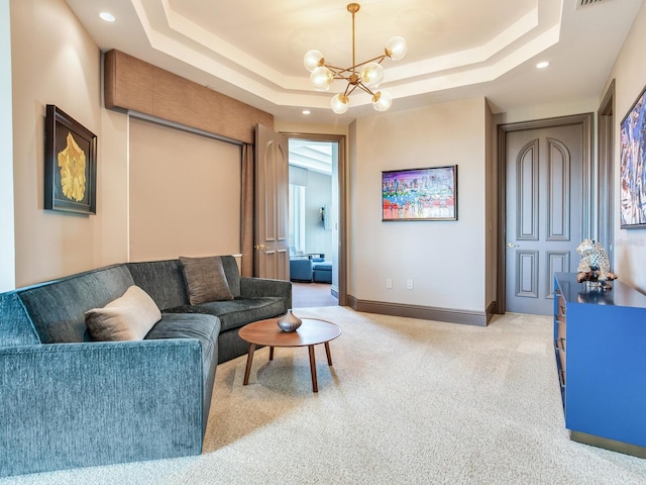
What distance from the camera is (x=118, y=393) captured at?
1639mm

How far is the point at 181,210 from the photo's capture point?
3.80 metres

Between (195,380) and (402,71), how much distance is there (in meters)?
3.61

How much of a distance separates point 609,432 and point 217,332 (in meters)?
2.34

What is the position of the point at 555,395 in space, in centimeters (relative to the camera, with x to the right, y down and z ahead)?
(149, 98, 239)

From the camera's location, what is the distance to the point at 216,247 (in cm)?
418

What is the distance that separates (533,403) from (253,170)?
3513 millimetres

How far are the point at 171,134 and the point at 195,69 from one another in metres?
0.68

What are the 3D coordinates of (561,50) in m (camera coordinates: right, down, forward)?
(1.89, -1.52, 2.96)

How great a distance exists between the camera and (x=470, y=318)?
4.16 meters

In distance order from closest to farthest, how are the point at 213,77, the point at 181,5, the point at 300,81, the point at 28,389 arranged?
the point at 28,389, the point at 181,5, the point at 213,77, the point at 300,81

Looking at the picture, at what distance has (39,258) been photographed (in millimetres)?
2150

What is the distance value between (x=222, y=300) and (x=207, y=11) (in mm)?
2396

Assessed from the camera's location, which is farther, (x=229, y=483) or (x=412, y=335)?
(x=412, y=335)

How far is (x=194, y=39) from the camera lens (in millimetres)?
3166

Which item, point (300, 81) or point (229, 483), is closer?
point (229, 483)

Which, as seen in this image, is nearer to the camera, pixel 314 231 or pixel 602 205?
pixel 602 205

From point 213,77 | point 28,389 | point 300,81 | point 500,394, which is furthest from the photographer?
point 300,81

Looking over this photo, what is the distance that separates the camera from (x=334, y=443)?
1.87 meters

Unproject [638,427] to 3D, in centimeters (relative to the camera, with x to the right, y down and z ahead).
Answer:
(146, 86, 173)

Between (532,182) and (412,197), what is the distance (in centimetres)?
149

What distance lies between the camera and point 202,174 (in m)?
4.01

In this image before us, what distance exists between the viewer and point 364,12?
2.94 m
